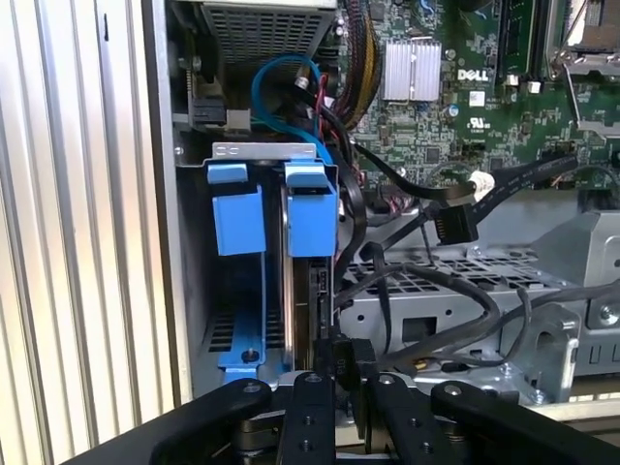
measured depth of the small black plug at pixel (341, 347): 155 mm
estimated depth of the green motherboard at pixel (455, 116): 308 mm
sensor-to-disk at pixel (308, 218) distance: 168 mm
camera depth of pixel (64, 263): 310 mm
camera-nearest of pixel (529, 294) and pixel (534, 422): Pixel (534, 422)
range to pixel (579, 26): 305 mm
